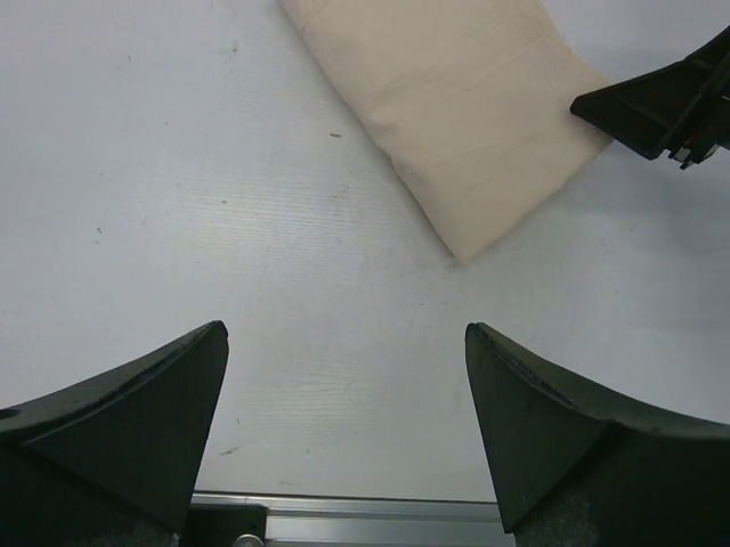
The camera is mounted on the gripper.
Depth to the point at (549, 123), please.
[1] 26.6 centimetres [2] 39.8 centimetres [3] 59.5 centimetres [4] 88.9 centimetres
2
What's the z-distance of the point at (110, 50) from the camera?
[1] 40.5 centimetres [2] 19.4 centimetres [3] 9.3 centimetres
1
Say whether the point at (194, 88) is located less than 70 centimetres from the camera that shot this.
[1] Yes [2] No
1
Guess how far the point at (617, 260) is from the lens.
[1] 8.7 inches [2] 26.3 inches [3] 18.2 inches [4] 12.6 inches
3
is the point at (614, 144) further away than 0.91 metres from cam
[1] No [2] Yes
1
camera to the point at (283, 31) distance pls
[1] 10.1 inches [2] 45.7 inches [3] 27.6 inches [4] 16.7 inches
4
